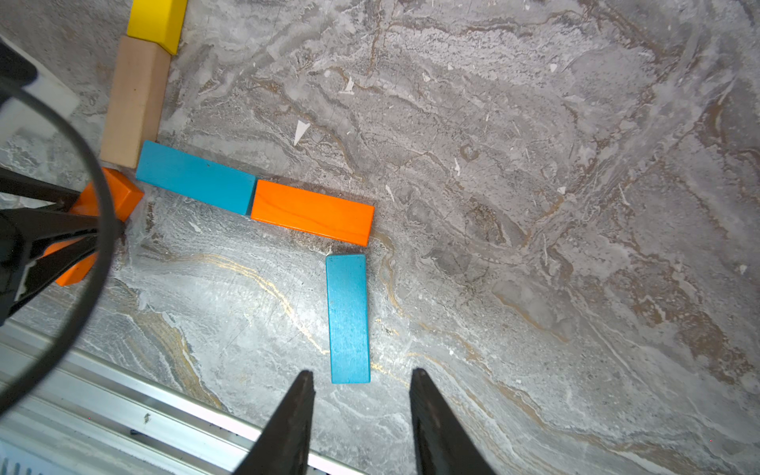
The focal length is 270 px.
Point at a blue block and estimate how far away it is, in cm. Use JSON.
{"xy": [170, 169], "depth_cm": 20.2}
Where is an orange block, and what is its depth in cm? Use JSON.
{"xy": [294, 208], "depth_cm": 20.0}
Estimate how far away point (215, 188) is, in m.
0.201
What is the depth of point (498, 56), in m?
0.205
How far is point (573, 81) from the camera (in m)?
0.202
